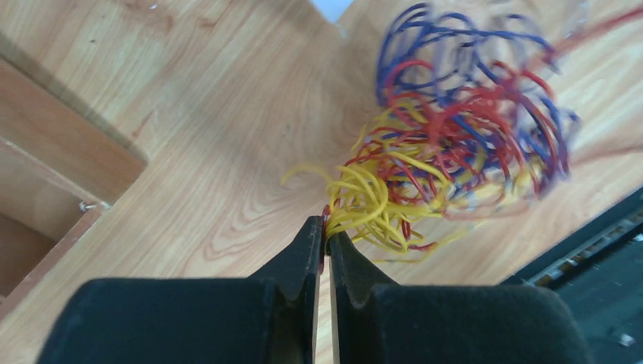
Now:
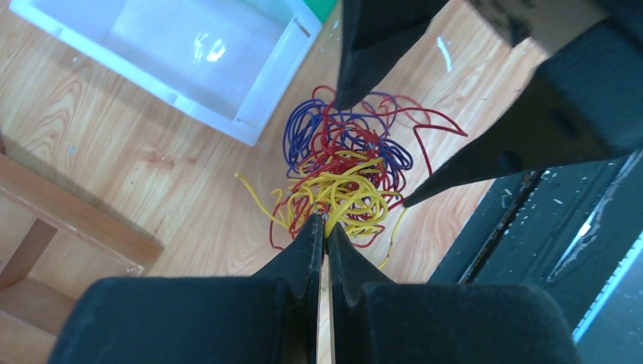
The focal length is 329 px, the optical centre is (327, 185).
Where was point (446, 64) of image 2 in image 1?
out of view
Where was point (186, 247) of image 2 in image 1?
[184, 169]
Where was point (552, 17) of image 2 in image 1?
out of view
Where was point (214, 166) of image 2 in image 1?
[246, 43]
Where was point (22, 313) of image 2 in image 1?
out of view
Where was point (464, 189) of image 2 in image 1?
[621, 170]
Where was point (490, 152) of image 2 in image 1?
moved
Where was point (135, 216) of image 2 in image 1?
[99, 103]
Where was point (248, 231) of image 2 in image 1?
[284, 164]
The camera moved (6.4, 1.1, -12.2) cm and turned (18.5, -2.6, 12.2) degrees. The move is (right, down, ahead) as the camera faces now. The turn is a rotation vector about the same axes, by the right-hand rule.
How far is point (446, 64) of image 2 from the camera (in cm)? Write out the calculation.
In image 1: out of view, so can't triangulate
Depth by eye ~ 31.1 cm
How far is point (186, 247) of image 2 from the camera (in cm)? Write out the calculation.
In image 1: (184, 169)
Lens distortion: small
Corrected for the turn = (184, 169) rotated by (-18.5, 2.6, -12.2) degrees = (206, 307)
Shift in y = 307 - 247 = 60 px
Pixels from centre = 307 - 185 = 122 px
Depth = (focal length * move down - pixels from centre * move ahead) / shift = (329 * 1.1 - 122 * (-12.2)) / 60 = (361.9 - (-1488.4)) / 60 = 1850.3 / 60 = 30.8 cm
